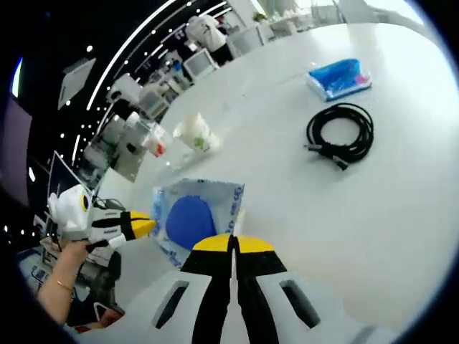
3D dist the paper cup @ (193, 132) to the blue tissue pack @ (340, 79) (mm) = 312
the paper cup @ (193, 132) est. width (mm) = 54
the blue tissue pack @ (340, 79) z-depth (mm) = 205
